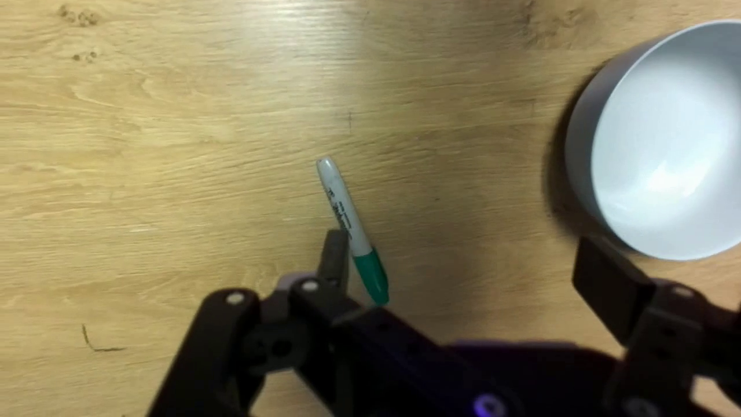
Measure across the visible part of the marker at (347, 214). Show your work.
Real size ≈ 14.0 cm
Edges: (324, 157), (384, 303)
Size in the image = √((384 − 324)² + (303 − 157)²) = 158 px
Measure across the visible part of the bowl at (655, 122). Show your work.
Real size ≈ 16.5 cm
Edges: (653, 40), (653, 256)
Size in the image = 256 − 40 = 216 px
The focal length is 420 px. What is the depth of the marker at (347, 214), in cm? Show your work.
Distance = focal length × real size / size in the image = 420 × 14.0 / 158 = 37.2 cm
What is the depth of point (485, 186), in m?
0.38
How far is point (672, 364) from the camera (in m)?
0.08
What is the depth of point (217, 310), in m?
0.10
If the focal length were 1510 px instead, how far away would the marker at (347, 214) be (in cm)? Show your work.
Distance = focal length × real size / size in the image = 1510 × 14.0 / 158 = 133.8 cm
